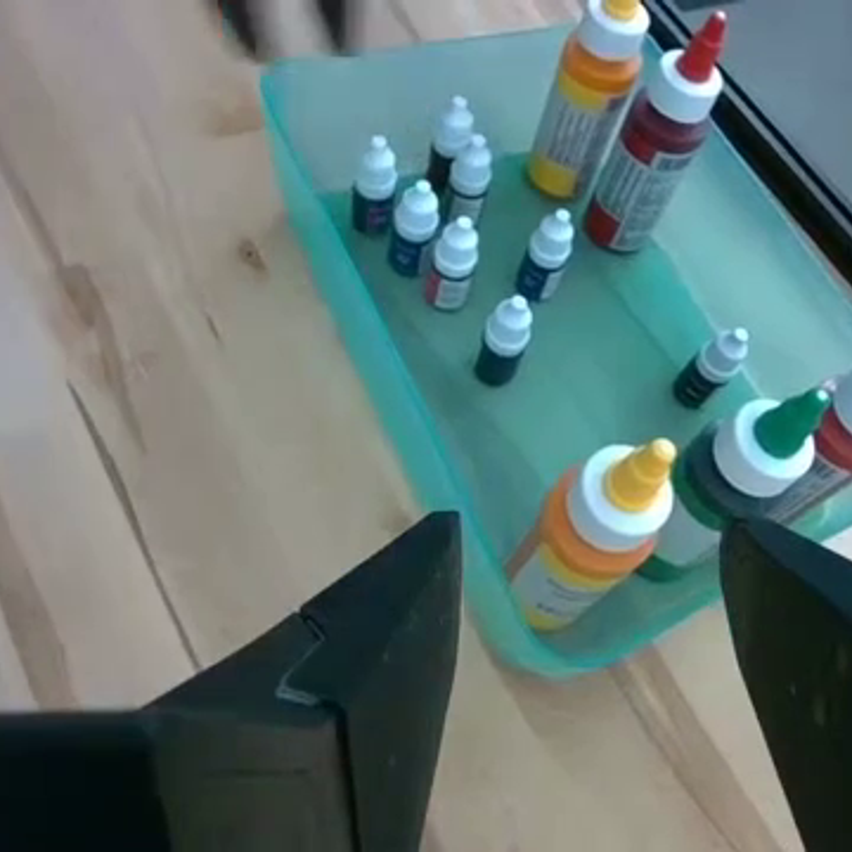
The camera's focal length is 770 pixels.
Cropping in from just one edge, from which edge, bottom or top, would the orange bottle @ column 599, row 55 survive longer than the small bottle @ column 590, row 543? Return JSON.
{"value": "bottom"}
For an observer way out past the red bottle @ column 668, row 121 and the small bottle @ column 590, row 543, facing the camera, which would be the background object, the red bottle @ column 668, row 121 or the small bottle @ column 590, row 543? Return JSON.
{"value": "the small bottle"}
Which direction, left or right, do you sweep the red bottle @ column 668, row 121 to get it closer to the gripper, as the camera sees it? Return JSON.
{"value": "left"}
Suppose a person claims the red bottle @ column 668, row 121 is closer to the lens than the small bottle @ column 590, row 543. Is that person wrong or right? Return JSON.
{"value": "wrong"}
